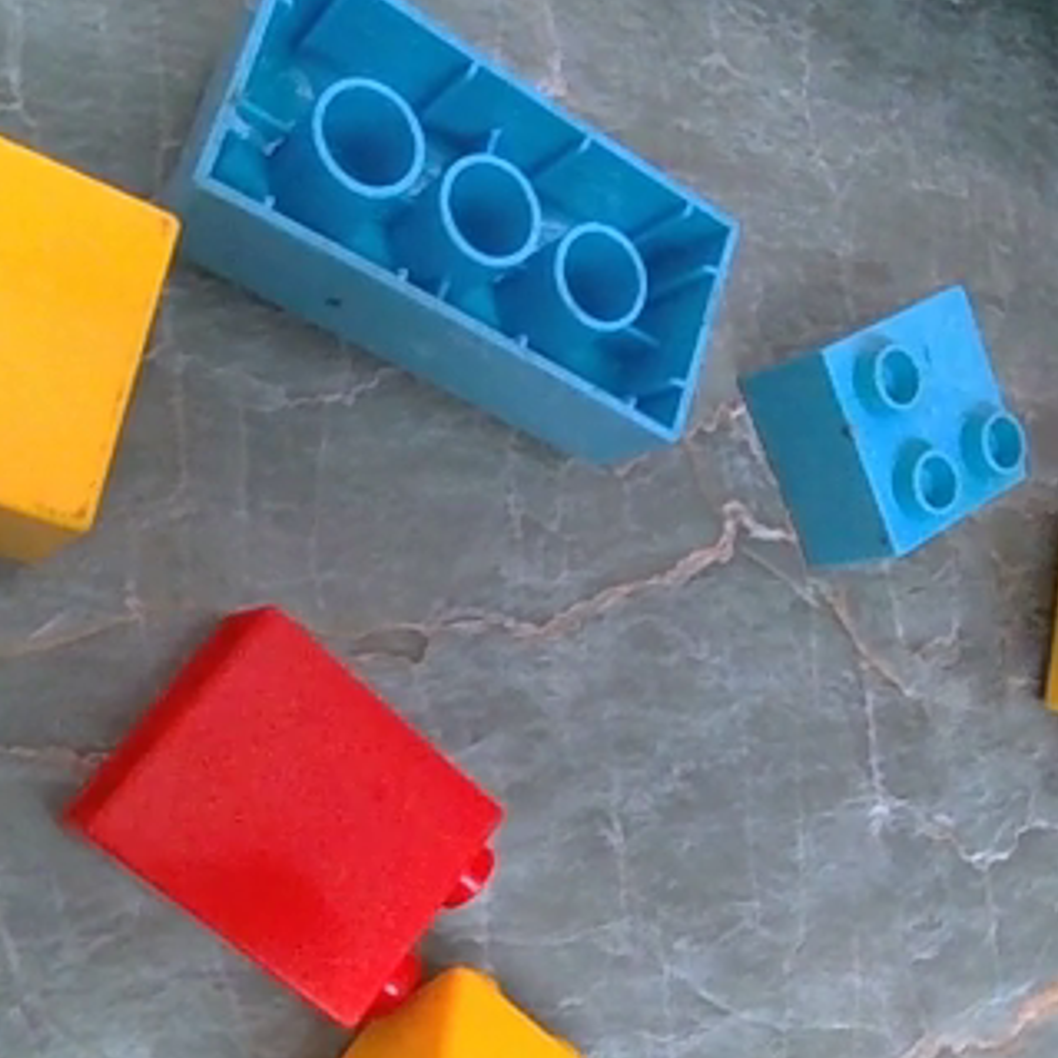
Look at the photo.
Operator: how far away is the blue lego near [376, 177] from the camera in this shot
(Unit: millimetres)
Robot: approximately 150 mm
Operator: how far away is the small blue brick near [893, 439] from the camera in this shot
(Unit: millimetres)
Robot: approximately 188 mm
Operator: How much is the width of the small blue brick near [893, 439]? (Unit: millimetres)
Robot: approximately 36 mm
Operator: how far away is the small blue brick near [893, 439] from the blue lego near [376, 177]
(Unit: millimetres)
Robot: approximately 82 mm
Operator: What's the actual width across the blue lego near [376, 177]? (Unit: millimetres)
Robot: approximately 35 mm
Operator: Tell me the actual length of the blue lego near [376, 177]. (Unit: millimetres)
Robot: approximately 65 mm
